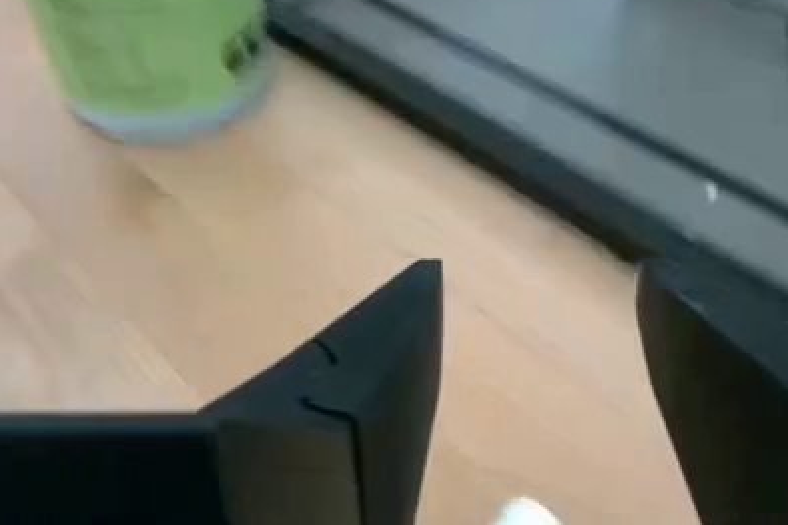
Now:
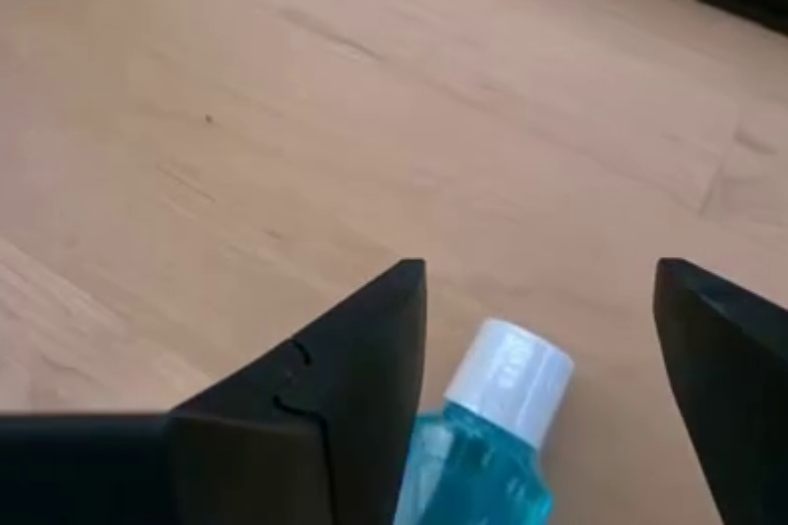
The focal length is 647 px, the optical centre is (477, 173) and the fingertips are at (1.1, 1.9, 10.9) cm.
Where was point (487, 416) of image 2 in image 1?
out of view
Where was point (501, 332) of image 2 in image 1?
[519, 510]
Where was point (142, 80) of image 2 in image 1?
[290, 275]
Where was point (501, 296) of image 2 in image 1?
[523, 489]
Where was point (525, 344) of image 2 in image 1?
[537, 516]
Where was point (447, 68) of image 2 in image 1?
[507, 313]
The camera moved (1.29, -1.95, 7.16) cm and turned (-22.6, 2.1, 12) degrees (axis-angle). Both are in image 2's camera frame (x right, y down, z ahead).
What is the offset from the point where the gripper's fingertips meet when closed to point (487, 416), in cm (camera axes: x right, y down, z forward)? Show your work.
Match in image 1: out of view, so can't triangulate
Estimated depth ≈ 13.0 cm
Right of the camera = (x - centre x) * depth / focal length = (487 - 477) * 13.0 / 647 = 0.2 cm
Down from the camera = (y - centre y) * depth / focal length = (416 - 173) * 13.0 / 647 = 4.9 cm
From the fingertips = (right, down, depth) - fingertips = (0.2, 4.9, 13.0) - (1.1, 1.9, 10.9) = (-0.9, 3.0, 2.1) cm
Between the fingers? no
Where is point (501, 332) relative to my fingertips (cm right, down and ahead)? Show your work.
Match in image 1: (519, 510)
Lens distortion: small
Without the rotation = (519, 510) rotated by (22.6, -2.1, -12) degrees = (528, 218)
Disparity in y = 218 - 332 = -114 px
Pixels from centre = 218 - 173 = 45 px
Depth = (focal length * move down - pixels from centre * move ahead) / disparity = (647 * (-1.95) - 45 * 7.16) / (-114) = (-1261.65 - 322.2) / (-114) = -1583.85 / (-114) = 13.9 cm
Right of the camera = (x - centre x) * depth / focal length = (501 - 477) * 13.9 / 647 = 0.5 cm
Down from the camera = (y - centre y) * depth / focal length = (332 - 173) * 13.9 / 647 = 3.4 cm
From the fingertips = (right, down, depth) - fingertips = (0.5, 3.4, 13.9) - (1.1, 1.9, 10.9) = (-0.6, 1.5, 3.0) cm
Between the fingers? no
